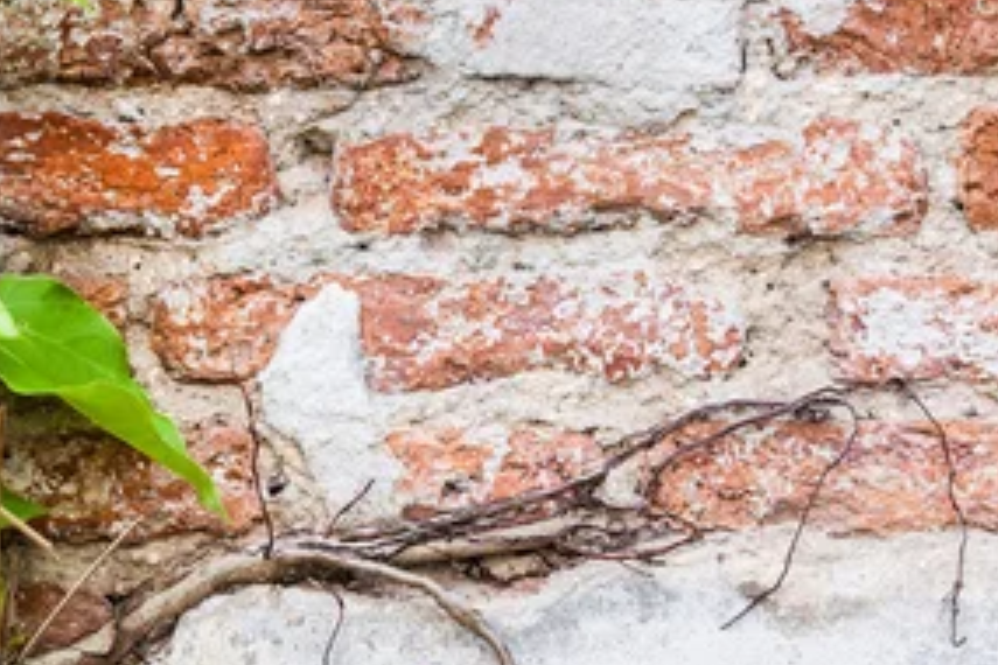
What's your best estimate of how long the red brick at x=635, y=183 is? Around 0.2 metres
